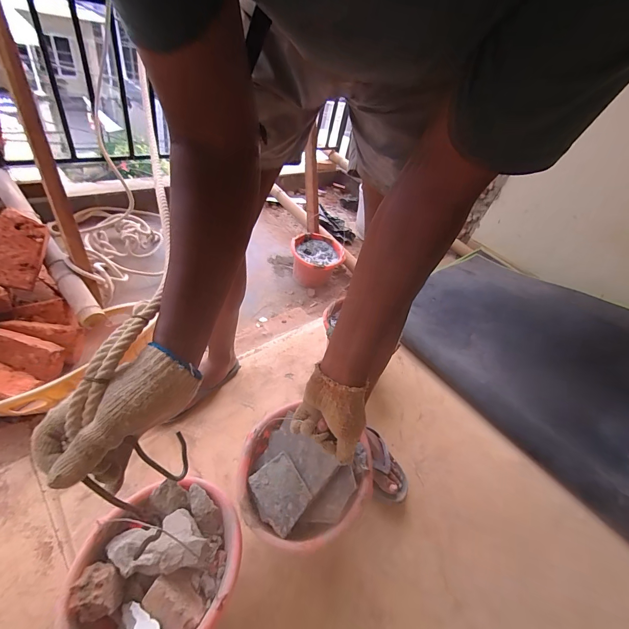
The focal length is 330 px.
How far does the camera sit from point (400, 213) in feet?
1.244

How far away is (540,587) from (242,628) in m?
0.638

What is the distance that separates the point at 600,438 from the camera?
1.050 metres

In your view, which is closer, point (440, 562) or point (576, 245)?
point (440, 562)

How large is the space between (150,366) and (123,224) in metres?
1.331

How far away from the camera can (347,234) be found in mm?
1879

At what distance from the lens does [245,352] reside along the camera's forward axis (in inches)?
40.97

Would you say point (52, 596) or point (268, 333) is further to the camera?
point (268, 333)

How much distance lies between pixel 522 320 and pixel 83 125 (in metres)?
2.092

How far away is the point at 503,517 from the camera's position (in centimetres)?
83.3

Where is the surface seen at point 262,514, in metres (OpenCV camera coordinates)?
(-0.089, 0.339, 0.560)

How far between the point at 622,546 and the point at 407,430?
0.540 m

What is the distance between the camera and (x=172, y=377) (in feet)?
1.082

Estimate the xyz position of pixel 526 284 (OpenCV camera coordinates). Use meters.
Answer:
(0.926, -0.131, 1.443)

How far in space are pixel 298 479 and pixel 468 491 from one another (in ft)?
1.844

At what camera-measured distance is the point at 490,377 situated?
3.839 ft

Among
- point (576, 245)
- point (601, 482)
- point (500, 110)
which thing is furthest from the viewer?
point (576, 245)

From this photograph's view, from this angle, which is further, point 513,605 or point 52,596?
point 513,605

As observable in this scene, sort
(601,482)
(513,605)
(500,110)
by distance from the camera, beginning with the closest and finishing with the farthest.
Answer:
(500,110), (513,605), (601,482)

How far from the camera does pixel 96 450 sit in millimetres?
295

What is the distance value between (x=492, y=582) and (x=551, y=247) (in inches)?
57.22

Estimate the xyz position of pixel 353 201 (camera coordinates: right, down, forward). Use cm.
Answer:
(26.4, -77.5, 226.0)

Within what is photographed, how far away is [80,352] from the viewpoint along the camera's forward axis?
36.90 inches
